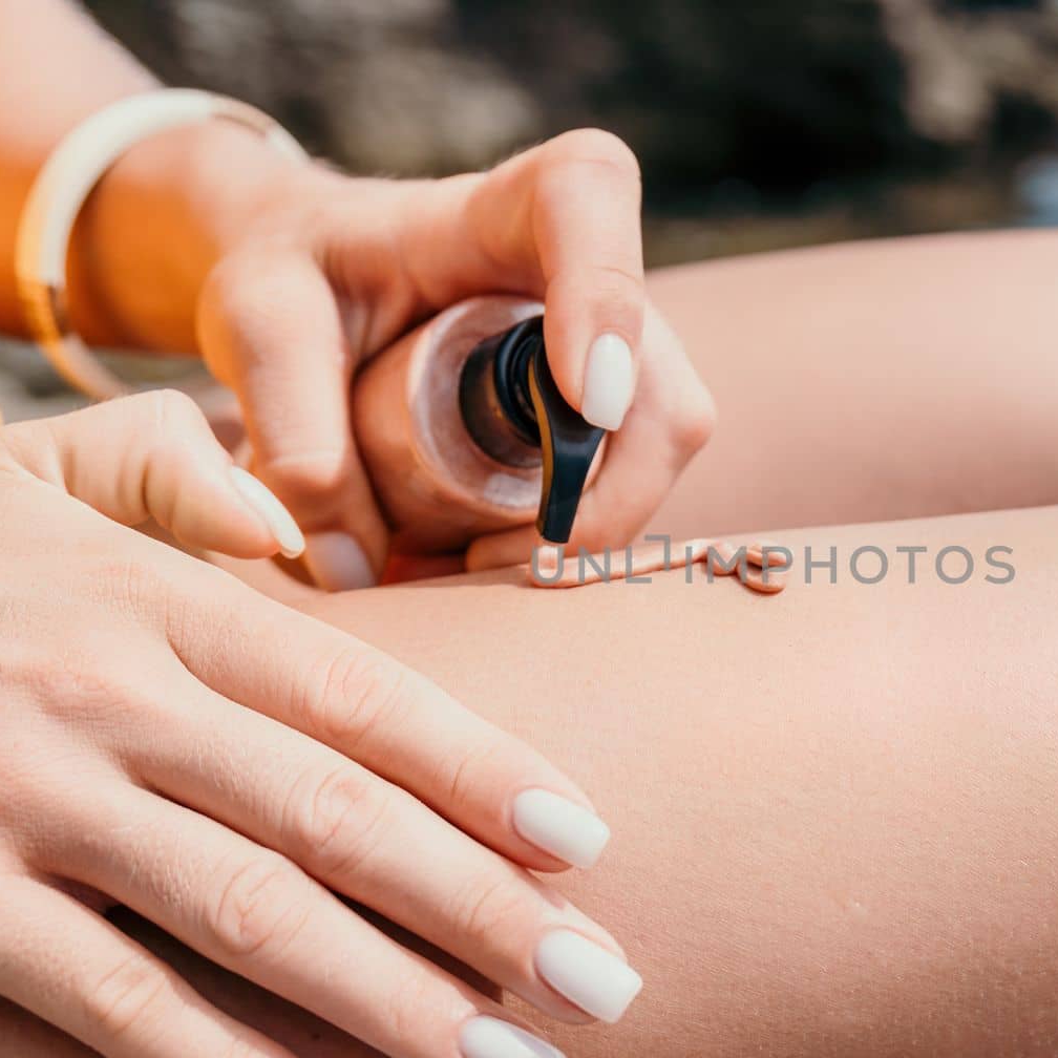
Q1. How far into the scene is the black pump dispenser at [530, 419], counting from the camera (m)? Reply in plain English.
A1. From the lens, the black pump dispenser at [530, 419] is about 0.281 m away.

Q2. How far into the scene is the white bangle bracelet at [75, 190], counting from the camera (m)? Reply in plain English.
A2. From the lens, the white bangle bracelet at [75, 190] is about 0.348 m away.

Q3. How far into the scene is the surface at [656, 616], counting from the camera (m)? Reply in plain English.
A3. From the lens, the surface at [656, 616] is about 0.267 m away.

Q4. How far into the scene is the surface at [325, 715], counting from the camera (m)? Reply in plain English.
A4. From the lens, the surface at [325, 715] is about 0.236 m away.

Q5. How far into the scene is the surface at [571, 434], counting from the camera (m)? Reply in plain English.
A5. From the lens, the surface at [571, 434] is about 0.274 m away.

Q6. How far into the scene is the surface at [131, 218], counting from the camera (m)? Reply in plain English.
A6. From the lens, the surface at [131, 218] is about 0.352 m away.

